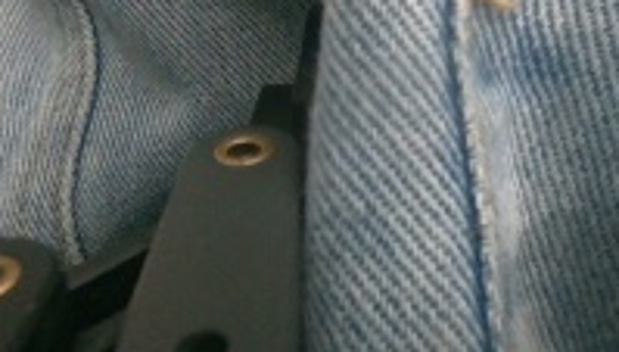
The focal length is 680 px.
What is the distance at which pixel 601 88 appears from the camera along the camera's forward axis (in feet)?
0.225

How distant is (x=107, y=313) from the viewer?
0.249 ft

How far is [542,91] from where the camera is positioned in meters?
0.070

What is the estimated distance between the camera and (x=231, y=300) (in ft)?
0.196

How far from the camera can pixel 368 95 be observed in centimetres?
6.7

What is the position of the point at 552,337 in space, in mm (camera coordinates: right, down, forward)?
(27, 18, 73)

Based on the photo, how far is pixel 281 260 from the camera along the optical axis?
64mm

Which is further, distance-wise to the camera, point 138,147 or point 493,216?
point 138,147

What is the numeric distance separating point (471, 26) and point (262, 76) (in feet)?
0.127

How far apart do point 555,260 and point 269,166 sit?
0.033m

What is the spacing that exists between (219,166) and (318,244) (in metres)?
0.016

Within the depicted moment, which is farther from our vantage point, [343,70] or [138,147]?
[138,147]

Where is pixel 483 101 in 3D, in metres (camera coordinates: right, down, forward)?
(0.018, -0.008, 0.068)

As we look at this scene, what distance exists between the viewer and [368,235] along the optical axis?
67mm

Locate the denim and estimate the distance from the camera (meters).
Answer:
[489,116], 0.069 meters

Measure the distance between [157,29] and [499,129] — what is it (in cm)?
5.4

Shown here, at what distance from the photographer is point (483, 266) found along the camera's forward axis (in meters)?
0.066
